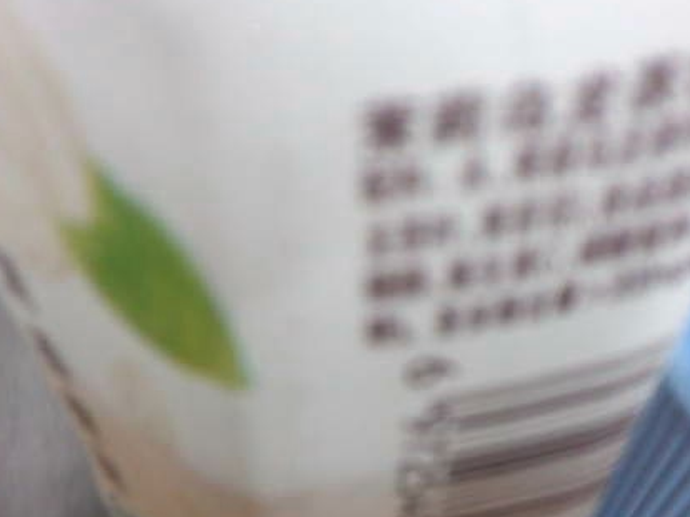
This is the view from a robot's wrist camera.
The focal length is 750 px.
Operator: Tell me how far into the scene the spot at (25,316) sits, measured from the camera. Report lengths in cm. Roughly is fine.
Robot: 6 cm
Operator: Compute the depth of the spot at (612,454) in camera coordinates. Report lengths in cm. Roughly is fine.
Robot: 6 cm
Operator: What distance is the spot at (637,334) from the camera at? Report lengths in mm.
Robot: 55 mm
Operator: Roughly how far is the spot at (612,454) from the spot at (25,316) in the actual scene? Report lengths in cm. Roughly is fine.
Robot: 5 cm
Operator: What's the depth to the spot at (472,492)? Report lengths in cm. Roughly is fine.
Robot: 6 cm
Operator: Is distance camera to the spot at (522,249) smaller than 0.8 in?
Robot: nope
